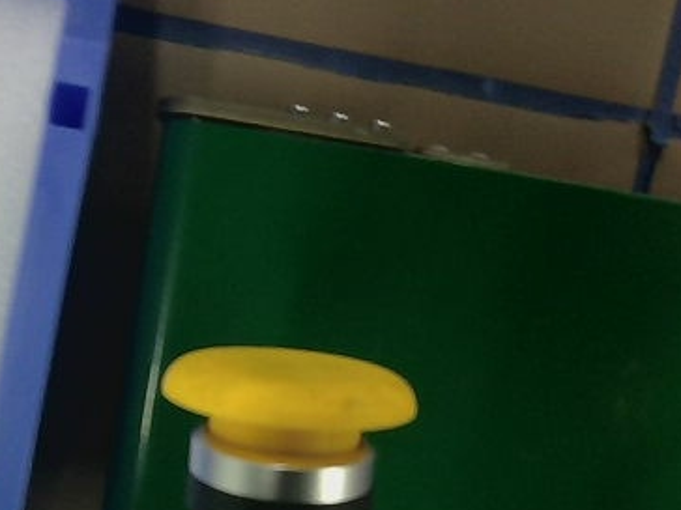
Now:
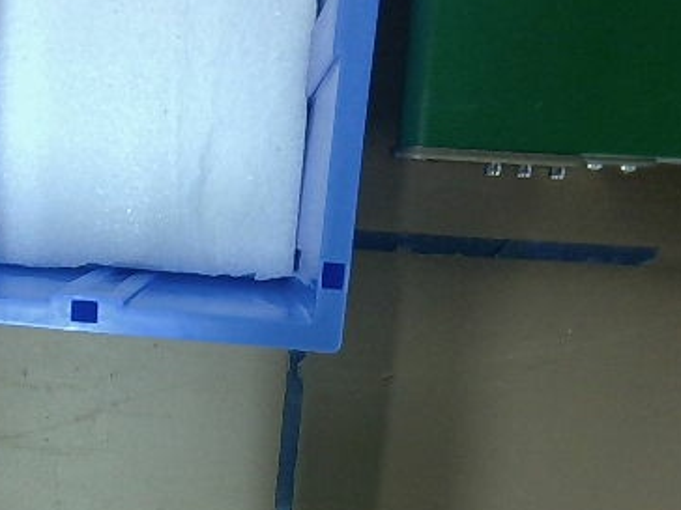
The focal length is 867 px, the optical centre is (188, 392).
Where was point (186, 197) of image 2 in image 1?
out of view
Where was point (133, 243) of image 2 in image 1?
out of view
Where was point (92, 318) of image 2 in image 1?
out of view
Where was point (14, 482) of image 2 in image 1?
out of view
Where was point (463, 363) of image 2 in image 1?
out of view
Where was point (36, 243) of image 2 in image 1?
out of view
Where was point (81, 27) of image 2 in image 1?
out of view
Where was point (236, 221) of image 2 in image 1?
out of view
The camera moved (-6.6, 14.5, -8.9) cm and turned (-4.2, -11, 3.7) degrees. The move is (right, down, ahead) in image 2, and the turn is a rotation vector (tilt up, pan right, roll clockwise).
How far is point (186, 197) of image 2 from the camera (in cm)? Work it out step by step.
In image 1: out of view, so can't triangulate
Estimated depth: about 43.1 cm
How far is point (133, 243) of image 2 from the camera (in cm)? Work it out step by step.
In image 1: out of view, so can't triangulate
Estimated depth: about 43.7 cm
